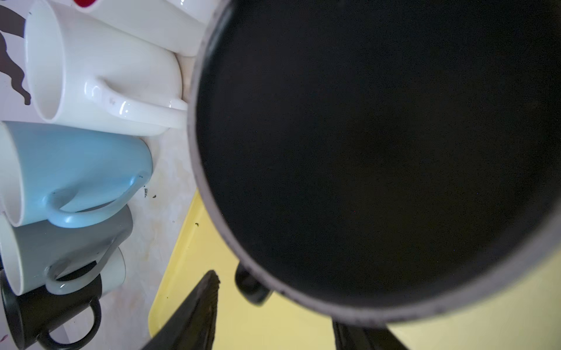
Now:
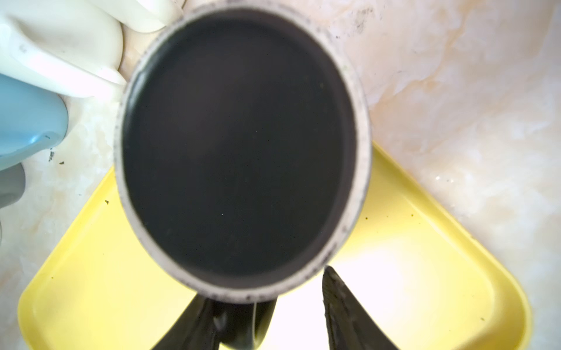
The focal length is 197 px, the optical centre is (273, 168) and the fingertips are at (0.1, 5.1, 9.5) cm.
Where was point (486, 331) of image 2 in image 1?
out of view
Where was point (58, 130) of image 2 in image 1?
[146, 169]
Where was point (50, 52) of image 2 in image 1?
[131, 98]
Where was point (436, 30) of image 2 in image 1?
out of view
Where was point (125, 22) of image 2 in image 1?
[179, 51]
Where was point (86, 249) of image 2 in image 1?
[188, 270]
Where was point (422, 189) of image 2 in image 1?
out of view
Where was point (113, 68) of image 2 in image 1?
[178, 98]
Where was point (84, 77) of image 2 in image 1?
[159, 111]
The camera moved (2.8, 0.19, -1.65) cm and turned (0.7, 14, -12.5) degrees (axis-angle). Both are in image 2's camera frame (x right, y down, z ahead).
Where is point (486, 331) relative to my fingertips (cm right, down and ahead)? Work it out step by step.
Match in image 1: out of view, so can't triangulate
Depth: about 11.8 cm
Right of the camera: about 12.8 cm
Down from the camera: about 9.1 cm
From the fingertips = (right, down, depth) - fingertips = (12.8, 9.1, 11.8) - (0.1, 5.1, 9.5) = (12.7, 4.0, 2.3) cm
Would the fingertips close on that exact spot? no
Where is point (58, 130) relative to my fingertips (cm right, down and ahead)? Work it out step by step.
Match in image 1: (146, 169)
Lens distortion: small
Corrected for the turn = (146, 169) rotated by (-0.7, -14, 12.5) degrees = (67, 132)
Disparity in x = 67 - 58 = 9 px, too small to triangulate
Depth: about 20.4 cm
Right of the camera: about -22.4 cm
Down from the camera: about -3.7 cm
From the fingertips = (right, down, depth) - fingertips = (-22.4, -3.7, 20.4) - (0.1, 5.1, 9.5) = (-22.5, -8.8, 10.9) cm
Would the fingertips close on that exact spot? no
